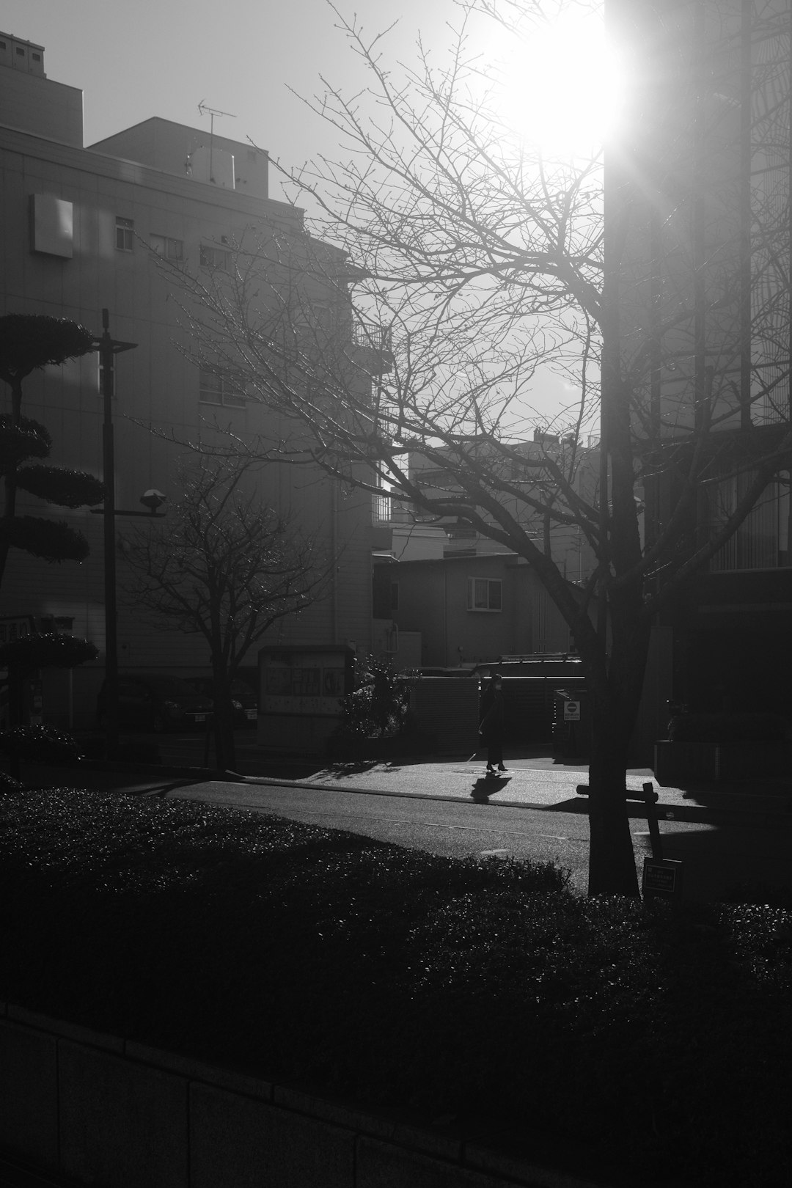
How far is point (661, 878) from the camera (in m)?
6.016
